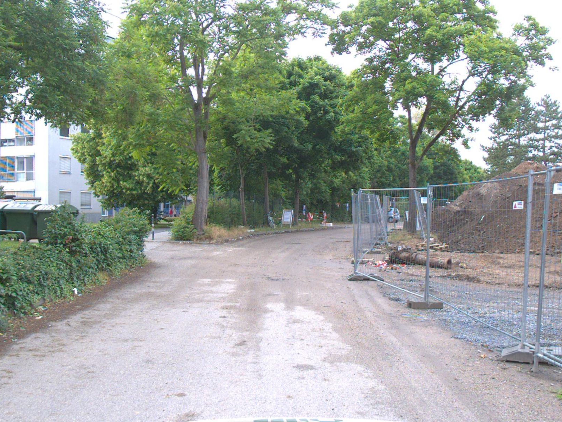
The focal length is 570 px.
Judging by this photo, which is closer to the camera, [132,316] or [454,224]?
[132,316]

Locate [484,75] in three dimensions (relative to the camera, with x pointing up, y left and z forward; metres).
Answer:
(4.67, -7.35, 20.60)

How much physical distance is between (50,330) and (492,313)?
645 centimetres

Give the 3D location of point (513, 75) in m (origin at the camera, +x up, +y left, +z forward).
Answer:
(4.77, -8.58, 21.12)

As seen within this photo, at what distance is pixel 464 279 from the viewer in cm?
1315

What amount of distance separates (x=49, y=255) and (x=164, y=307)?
7.42 ft

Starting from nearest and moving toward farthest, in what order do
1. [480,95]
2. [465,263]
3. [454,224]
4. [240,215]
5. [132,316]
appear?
[132,316] → [465,263] → [480,95] → [454,224] → [240,215]

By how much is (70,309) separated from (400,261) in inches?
420

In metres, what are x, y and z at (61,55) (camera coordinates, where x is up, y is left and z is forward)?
(2.53, 3.75, 9.58)

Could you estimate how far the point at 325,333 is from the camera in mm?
7188

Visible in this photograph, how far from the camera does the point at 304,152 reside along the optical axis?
1361 inches

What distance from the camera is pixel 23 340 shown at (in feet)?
20.6

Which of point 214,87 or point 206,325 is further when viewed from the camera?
point 214,87

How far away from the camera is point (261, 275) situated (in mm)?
12907

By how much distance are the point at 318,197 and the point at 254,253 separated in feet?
118

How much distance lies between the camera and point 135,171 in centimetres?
3770

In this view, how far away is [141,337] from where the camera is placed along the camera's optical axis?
6.67 m

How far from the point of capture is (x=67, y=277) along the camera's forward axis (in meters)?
9.57

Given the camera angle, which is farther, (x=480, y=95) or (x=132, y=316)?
(x=480, y=95)

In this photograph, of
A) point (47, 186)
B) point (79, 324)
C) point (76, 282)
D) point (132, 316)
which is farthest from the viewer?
point (47, 186)

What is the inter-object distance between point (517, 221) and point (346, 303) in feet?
45.7

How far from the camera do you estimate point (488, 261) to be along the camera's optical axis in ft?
51.2

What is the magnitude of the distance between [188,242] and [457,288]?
43.1ft
